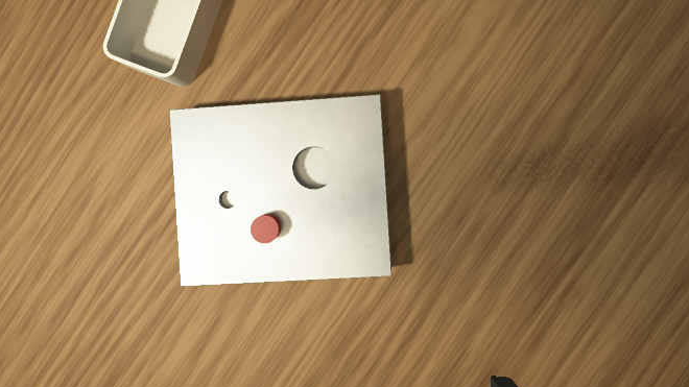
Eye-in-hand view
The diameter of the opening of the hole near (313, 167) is 3 cm.
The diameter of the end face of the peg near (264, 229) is 2 cm.
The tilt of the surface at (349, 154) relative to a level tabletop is 0 deg.
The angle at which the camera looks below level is 87 deg.
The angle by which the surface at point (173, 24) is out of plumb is 90 deg.
